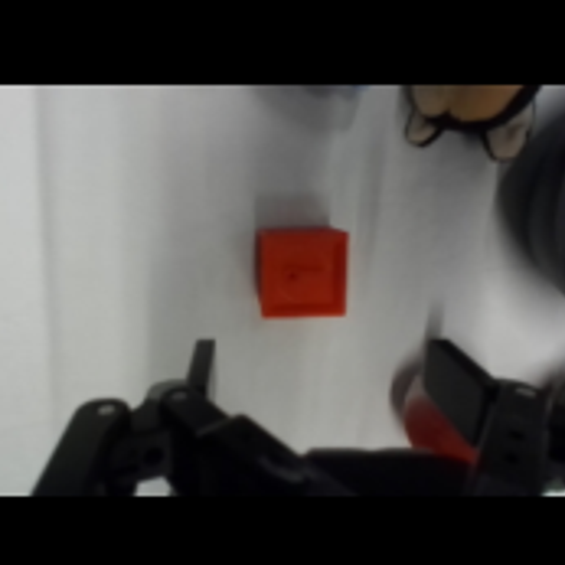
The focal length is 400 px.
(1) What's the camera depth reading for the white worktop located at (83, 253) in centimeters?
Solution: That's 29.0 cm.
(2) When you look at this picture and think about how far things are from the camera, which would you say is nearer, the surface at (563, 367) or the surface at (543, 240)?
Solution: the surface at (543, 240)
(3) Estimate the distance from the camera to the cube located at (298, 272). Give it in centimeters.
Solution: It's roughly 25.4 cm from the lens.
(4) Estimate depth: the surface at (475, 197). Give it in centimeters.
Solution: Looks like 30.5 cm.
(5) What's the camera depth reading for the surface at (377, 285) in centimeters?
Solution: The camera is 31.2 cm from the surface at (377, 285).
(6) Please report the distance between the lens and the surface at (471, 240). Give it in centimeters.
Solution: Around 31.1 cm.
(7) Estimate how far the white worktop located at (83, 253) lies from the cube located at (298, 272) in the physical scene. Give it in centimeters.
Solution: About 16.6 cm, straight-line.
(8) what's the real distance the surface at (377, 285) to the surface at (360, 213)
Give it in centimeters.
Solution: roughly 5.7 cm
